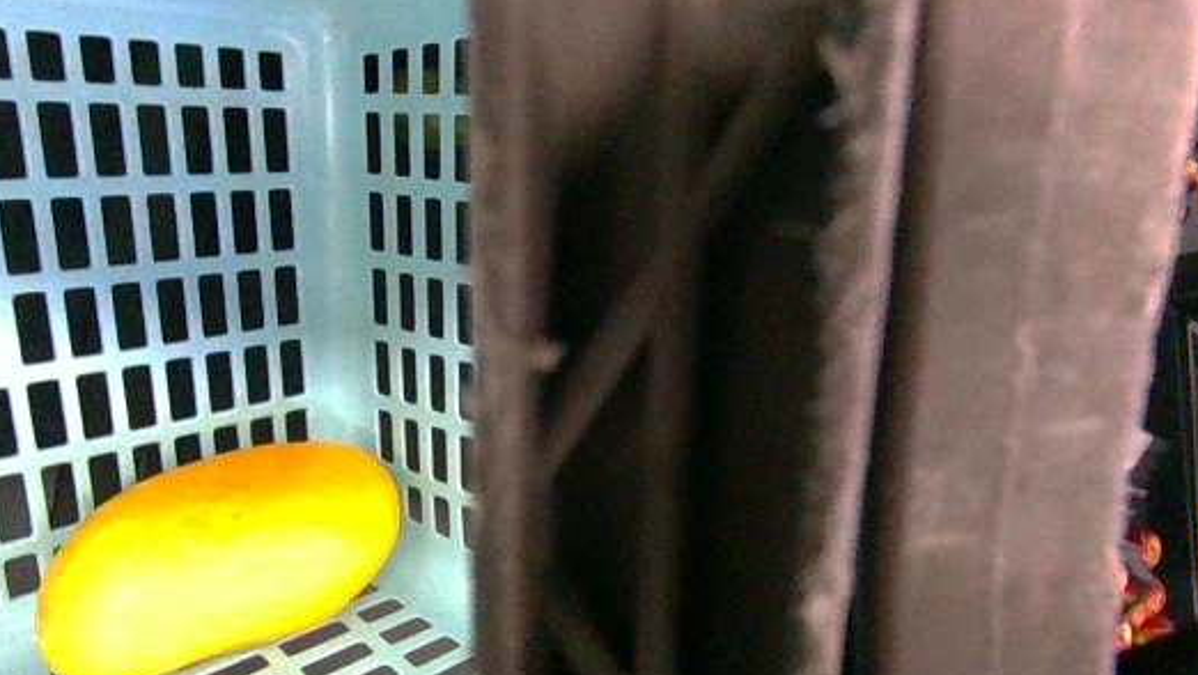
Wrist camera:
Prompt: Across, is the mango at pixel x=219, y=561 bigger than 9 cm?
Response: no

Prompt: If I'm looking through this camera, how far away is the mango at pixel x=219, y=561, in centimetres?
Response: 28.8

